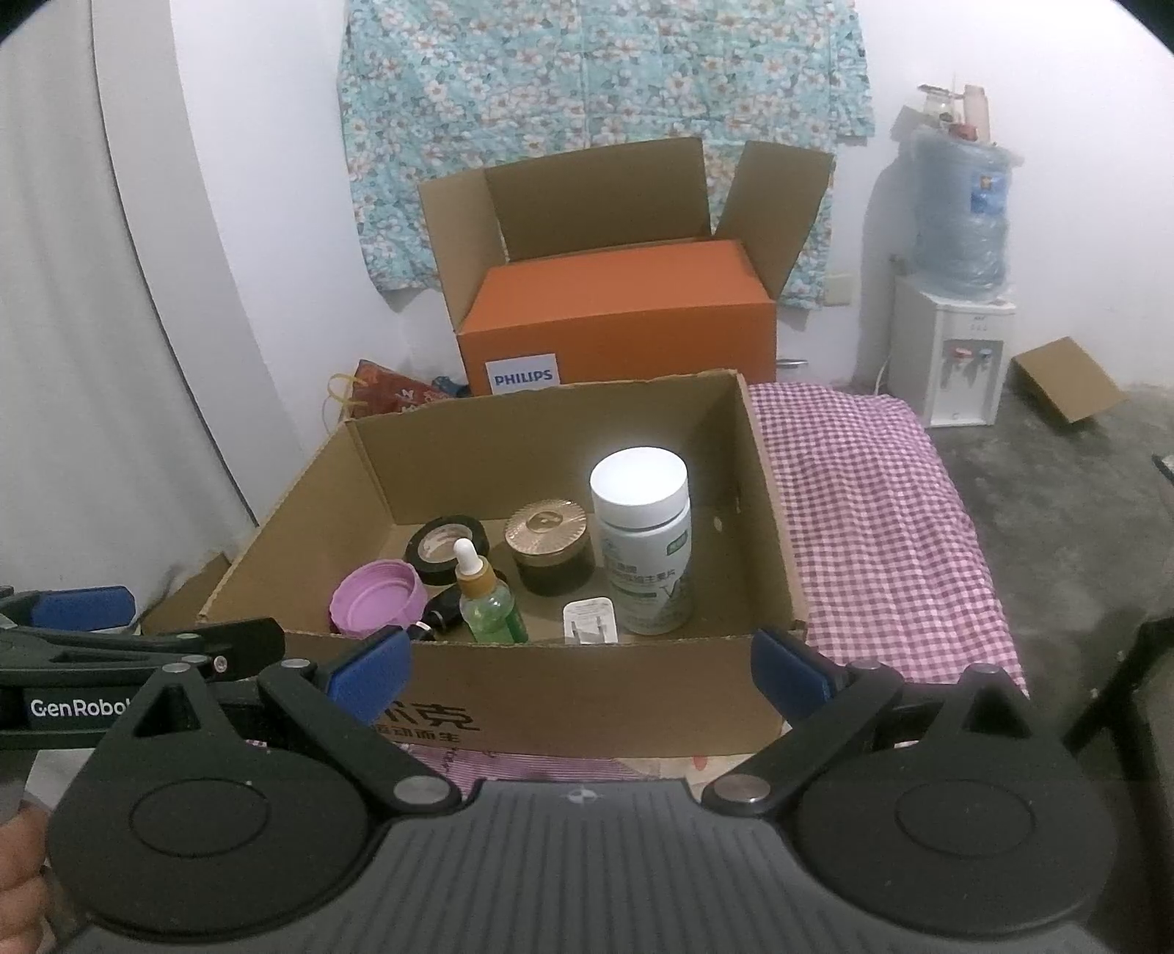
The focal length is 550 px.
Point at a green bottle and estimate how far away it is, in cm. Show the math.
Position in the image: (491, 614)
Opposite edges: (460, 602), (506, 585)
Apparent span = √((506 - 460)² + (602 - 585)²) = 49 px
Physical span ≈ 2.7 cm
Depth = focal length × physical span / apparent span = 550 × 2.7 / 49 = 30.3 cm
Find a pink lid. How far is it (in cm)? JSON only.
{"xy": [381, 594], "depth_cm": 37.8}
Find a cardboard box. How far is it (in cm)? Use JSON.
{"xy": [679, 693], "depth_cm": 21.7}
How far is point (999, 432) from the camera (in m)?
1.147
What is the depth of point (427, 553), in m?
0.409
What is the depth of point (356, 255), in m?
1.248
